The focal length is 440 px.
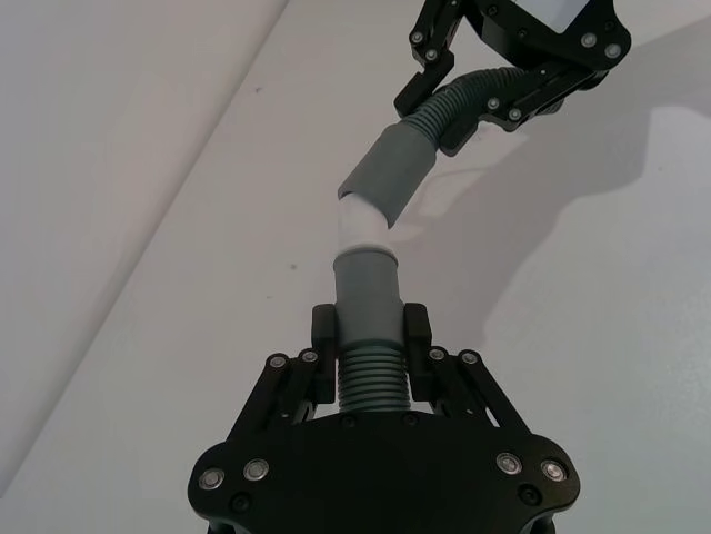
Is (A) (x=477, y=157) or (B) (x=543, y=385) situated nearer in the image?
(B) (x=543, y=385)

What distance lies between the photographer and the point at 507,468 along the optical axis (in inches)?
3.80

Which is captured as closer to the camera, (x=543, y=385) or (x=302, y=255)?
(x=543, y=385)

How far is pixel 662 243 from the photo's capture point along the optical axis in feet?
0.861

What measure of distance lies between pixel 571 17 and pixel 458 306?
0.154 meters

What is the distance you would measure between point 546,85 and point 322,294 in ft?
0.572

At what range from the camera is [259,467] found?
0.094m

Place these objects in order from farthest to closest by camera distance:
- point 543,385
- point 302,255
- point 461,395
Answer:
1. point 302,255
2. point 543,385
3. point 461,395

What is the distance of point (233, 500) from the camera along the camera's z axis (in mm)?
85

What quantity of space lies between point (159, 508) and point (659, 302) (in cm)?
28.4

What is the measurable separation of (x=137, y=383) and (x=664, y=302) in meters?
0.309

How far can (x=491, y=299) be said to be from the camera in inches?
10.17

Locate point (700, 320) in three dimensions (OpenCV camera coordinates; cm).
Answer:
(18.3, 2.7, 22.9)

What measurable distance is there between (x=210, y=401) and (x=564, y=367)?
0.634 ft

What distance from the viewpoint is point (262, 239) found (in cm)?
32.7

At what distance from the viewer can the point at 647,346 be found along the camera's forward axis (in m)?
0.225

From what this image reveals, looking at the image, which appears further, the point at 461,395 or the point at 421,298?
the point at 421,298

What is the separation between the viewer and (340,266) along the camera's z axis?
0.519ft

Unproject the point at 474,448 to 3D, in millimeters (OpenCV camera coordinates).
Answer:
(28, 42, 101)

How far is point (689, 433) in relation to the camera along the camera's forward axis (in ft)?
0.643

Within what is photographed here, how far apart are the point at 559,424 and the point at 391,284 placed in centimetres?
12.2

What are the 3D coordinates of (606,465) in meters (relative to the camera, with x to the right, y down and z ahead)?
(0.112, 0.087, 0.193)

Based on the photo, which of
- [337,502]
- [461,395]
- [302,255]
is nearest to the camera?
[337,502]
